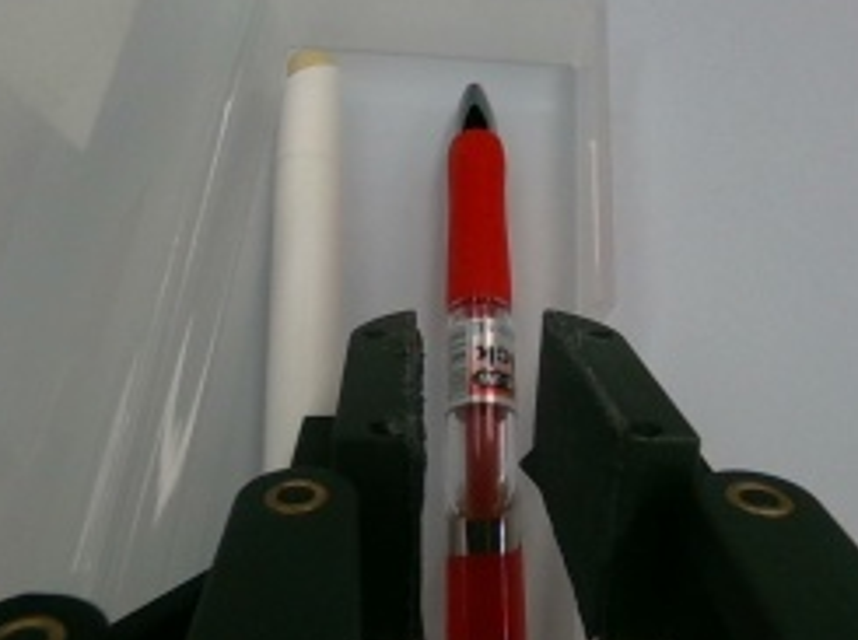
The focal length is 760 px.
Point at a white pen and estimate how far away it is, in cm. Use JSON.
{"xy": [306, 257], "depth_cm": 13.9}
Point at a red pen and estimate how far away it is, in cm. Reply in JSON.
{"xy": [478, 222], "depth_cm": 14.1}
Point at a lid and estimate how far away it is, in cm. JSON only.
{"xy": [22, 222], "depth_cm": 11.3}
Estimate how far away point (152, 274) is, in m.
0.146
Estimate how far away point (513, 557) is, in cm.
11.4
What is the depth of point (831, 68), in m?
0.173
